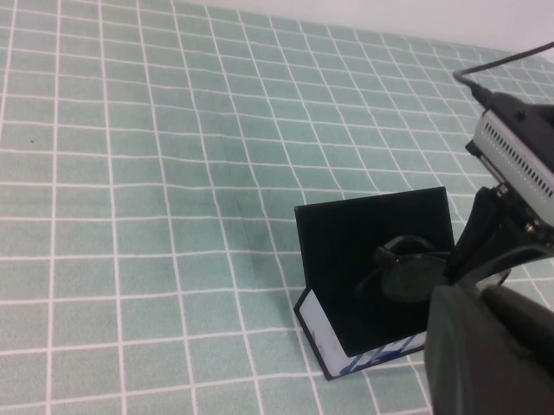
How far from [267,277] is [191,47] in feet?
1.18

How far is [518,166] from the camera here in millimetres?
326

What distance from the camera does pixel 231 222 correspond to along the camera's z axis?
50.1cm

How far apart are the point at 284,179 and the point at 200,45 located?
0.25 m

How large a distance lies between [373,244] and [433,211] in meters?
0.07

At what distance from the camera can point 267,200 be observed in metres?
0.54

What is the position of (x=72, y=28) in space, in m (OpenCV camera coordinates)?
(-0.242, -0.223, 0.633)

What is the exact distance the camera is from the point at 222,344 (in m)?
0.41

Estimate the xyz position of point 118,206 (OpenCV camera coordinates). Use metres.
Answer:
(-0.141, -0.008, 0.476)

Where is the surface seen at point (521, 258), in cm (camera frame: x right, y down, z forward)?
(16.6, 2.9, 35.5)

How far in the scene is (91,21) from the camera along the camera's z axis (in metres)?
0.65

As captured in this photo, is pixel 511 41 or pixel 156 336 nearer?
pixel 156 336

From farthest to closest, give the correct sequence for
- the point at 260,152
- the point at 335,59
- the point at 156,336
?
the point at 335,59 > the point at 260,152 > the point at 156,336

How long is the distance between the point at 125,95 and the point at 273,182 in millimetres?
192

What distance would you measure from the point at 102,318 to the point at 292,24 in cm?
56.3

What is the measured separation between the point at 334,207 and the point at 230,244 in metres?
0.11

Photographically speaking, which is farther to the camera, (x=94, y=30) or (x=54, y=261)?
(x=94, y=30)

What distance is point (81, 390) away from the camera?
0.36m

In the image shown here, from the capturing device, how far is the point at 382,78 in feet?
2.51

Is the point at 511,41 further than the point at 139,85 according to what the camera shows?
Yes

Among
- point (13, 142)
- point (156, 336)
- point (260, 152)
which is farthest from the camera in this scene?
point (260, 152)

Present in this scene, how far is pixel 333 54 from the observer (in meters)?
0.77

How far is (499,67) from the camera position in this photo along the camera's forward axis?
2.947 ft
